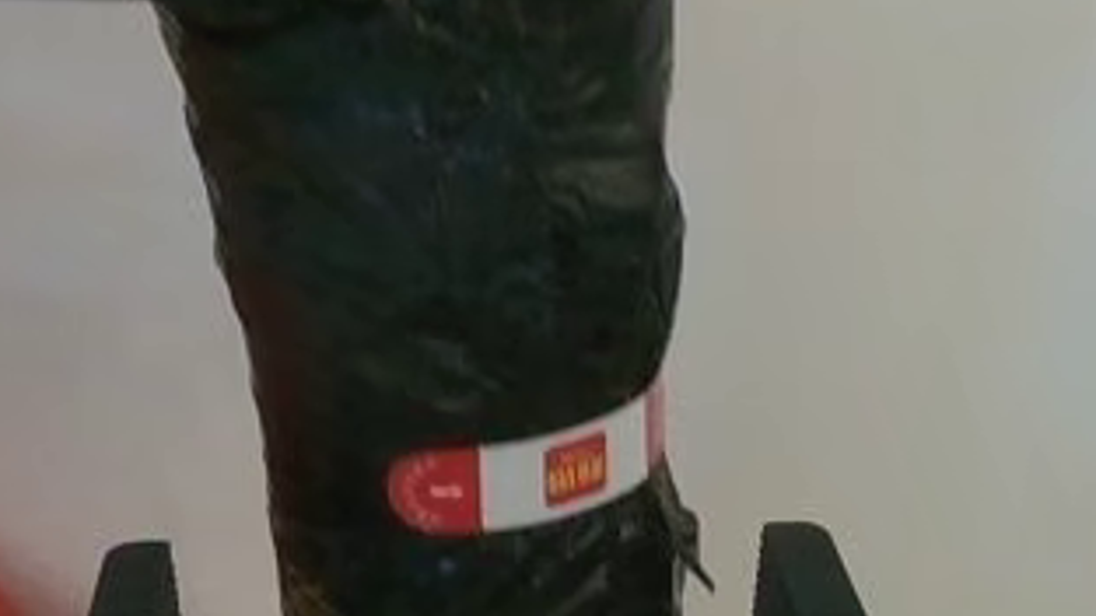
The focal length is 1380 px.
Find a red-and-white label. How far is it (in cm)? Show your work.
Location: (509, 484)
Endpoints: (396, 512), (663, 437)
Apparent span = √((663 - 396)² + (512 - 437)²) = 277 px
Real span ≈ 2.9 cm
Depth = focal length × real span / apparent span = 1380 × 2.9 / 277 = 14.4 cm
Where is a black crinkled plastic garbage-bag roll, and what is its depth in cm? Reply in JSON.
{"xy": [428, 148], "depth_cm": 12.0}
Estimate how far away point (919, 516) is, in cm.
31.1
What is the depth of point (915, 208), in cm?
29.3
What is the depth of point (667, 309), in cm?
13.6
